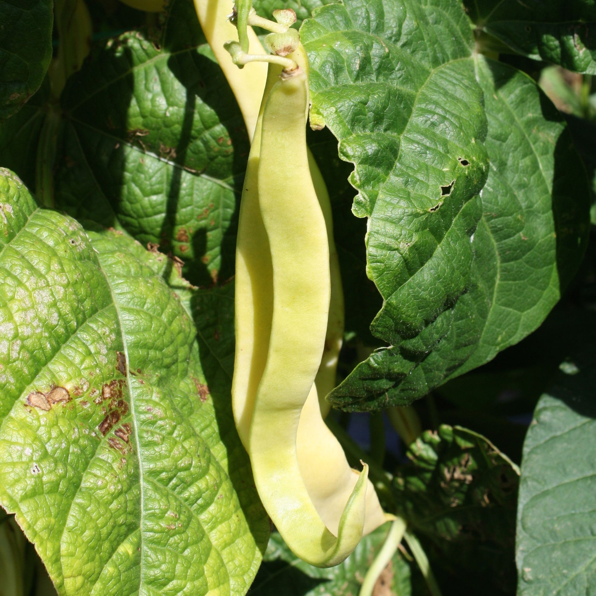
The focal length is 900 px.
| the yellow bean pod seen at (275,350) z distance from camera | 232 mm |
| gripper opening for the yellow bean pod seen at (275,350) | 23 mm |
